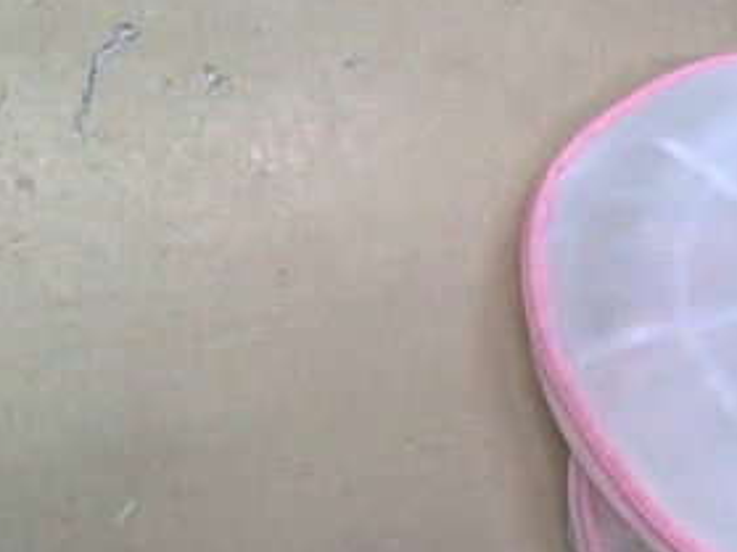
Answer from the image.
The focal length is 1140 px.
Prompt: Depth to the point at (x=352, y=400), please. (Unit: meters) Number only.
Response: 0.268

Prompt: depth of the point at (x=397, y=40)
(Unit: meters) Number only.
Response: 0.302

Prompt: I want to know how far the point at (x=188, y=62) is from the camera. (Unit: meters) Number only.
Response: 0.279

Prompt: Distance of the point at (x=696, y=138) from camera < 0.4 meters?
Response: Yes

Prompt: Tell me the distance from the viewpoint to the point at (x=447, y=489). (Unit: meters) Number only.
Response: 0.269

